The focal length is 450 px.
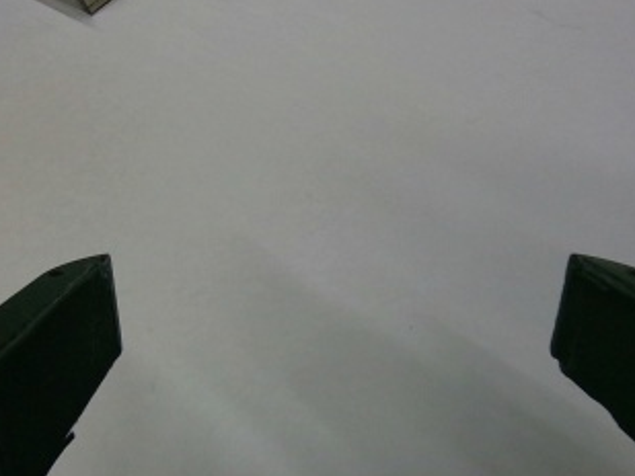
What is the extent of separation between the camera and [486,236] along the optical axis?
148mm

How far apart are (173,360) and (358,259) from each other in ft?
0.219

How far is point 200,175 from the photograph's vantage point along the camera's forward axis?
17.5 cm

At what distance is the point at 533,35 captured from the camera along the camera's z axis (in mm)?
201

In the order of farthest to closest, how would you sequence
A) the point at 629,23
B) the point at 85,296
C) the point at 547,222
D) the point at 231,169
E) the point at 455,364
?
1. the point at 629,23
2. the point at 231,169
3. the point at 547,222
4. the point at 455,364
5. the point at 85,296

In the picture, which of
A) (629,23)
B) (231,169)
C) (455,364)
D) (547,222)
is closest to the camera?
(455,364)

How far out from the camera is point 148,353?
13.7 cm

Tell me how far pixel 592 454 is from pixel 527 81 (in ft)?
0.457

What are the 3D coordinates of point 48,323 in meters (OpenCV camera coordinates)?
(-0.041, 0.013, 0.066)

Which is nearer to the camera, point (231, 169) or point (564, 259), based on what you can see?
point (564, 259)

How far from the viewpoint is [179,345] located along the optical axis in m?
0.138

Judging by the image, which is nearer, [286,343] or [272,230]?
[286,343]

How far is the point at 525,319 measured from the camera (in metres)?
0.132

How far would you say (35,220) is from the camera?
0.560 feet

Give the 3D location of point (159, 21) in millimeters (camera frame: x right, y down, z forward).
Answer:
(-87, -119, 240)

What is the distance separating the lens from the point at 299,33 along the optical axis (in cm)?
21.9

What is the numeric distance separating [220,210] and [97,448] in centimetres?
8.6

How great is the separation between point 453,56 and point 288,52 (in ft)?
0.246

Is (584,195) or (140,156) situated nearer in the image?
(584,195)

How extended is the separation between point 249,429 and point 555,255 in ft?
0.349

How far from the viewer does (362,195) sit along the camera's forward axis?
6.38 inches

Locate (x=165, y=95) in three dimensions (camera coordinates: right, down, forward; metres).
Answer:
(-0.071, -0.067, 0.205)

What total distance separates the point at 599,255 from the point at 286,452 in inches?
4.34
